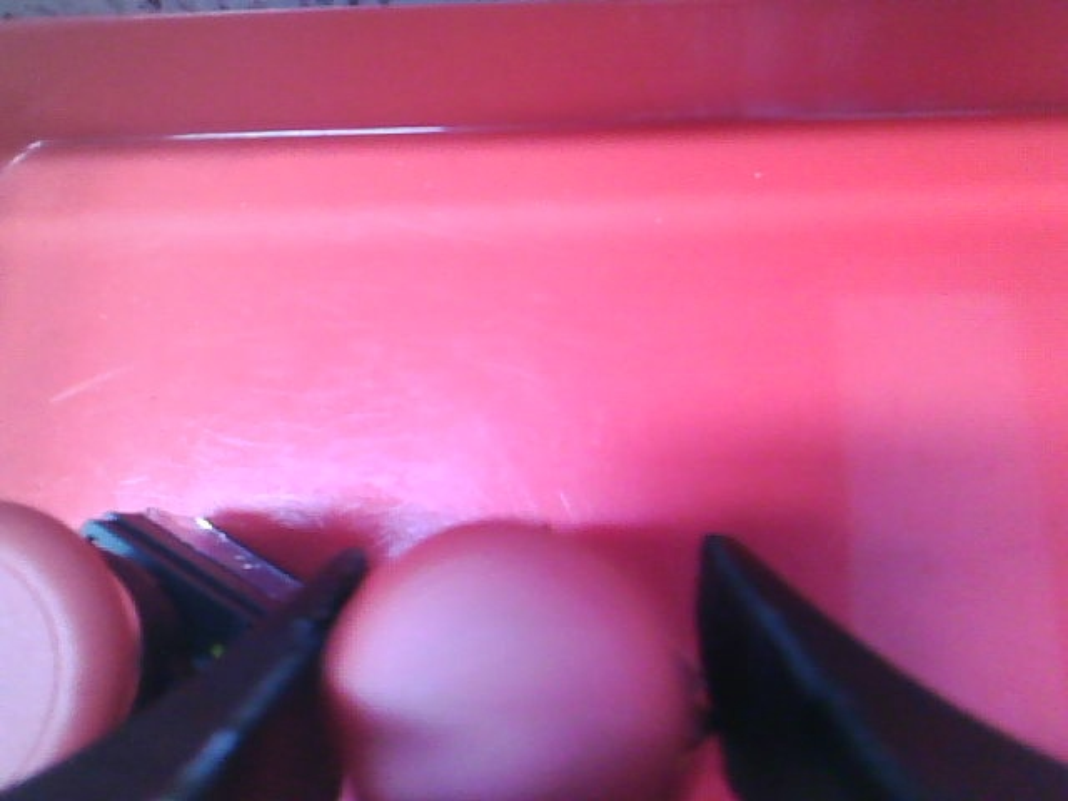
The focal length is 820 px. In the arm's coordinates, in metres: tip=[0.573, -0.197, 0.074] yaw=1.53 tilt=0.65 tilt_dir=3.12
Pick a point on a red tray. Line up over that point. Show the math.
Red tray: pixel (651, 307)
Going straight down, the gripper lands at: (549, 607)
Offset right in the image: about 0.023 m
Offset up in the image: about 0.060 m
Image right, in the arm's axes = (cos(yaw), sin(yaw)) = (cos(1.53), sin(1.53)) = (0.041, 0.999)
Image up, in the arm's axes = (-sin(yaw), cos(yaw)) = (-0.999, 0.041)
Move = offset right * image right + offset up * image up = 0.023 * (0.041, 0.999) + 0.060 * (-0.999, 0.041) = (-0.059, 0.025) m
Goal = tip + move = (0.573, -0.197) + (-0.059, 0.025) = (0.514, -0.172) m
Length of the move = sqrt((-0.059)^2 + 0.025^2) = 0.064 m
Lined up to begin with (within 0.02 m)? 0.064 >= 0.02, so no
